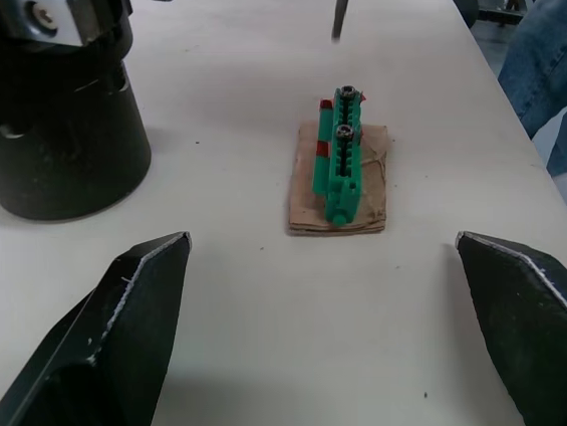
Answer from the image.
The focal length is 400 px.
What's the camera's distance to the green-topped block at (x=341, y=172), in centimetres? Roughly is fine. ~11 centimetres
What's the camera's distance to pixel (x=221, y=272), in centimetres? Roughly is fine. ~10 centimetres
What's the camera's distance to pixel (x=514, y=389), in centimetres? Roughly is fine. ~7 centimetres
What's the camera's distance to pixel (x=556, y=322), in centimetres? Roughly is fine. ~6 centimetres
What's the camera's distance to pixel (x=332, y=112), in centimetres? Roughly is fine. ~13 centimetres
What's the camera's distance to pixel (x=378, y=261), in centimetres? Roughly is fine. ~10 centimetres
